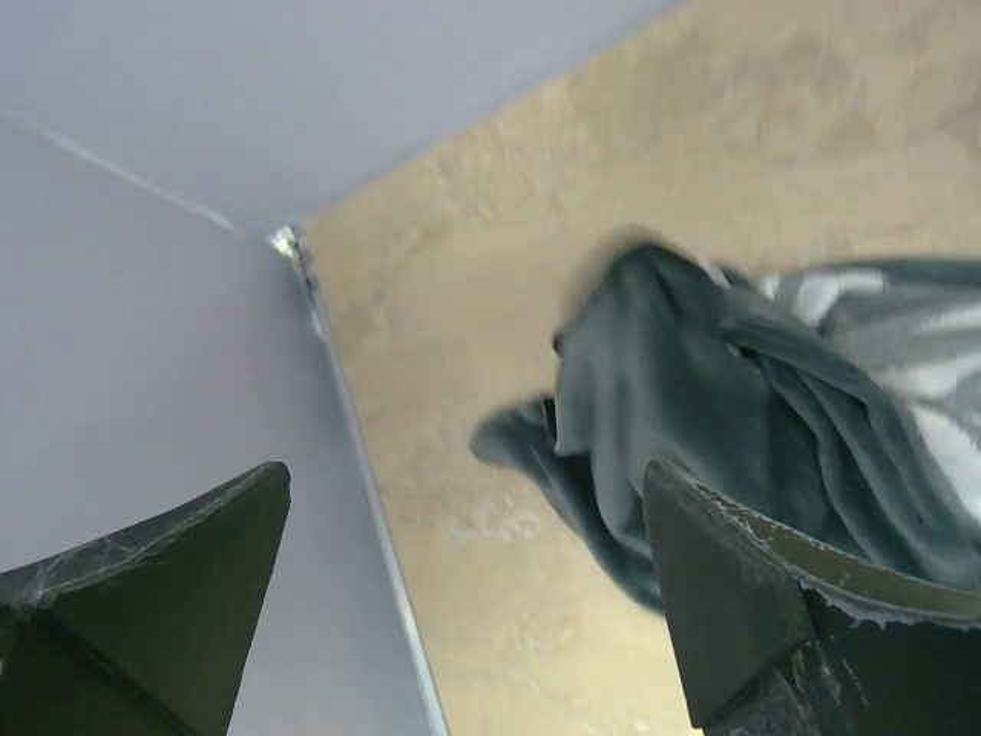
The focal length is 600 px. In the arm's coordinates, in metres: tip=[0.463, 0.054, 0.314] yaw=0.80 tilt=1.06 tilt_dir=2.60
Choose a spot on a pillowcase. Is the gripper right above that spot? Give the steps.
Pillowcase: at (721, 399)
Going straight down, the gripper lands at: (625, 481)
Offset right in the picture: about 0.059 m
Offset up in the picture: about 0.047 m
Picture right, in the arm's axes = (cos(yaw), sin(yaw)) = (cos(0.80), sin(0.80)) = (0.697, 0.717)
Picture up, in the arm's axes = (-sin(yaw), cos(yaw)) = (-0.717, 0.697)
Move = offset right * picture right + offset up * picture up = 0.059 * (0.697, 0.717) + 0.047 * (-0.717, 0.697) = (0.007, 0.075) m
New position = tip + move = (0.463, 0.054) + (0.007, 0.075) = (0.470, 0.129) m
Length of the move = sqrt(0.007^2 + 0.075^2) = 0.075 m
Lined up (within 0.02 m)? 0.075 >= 0.02, so no
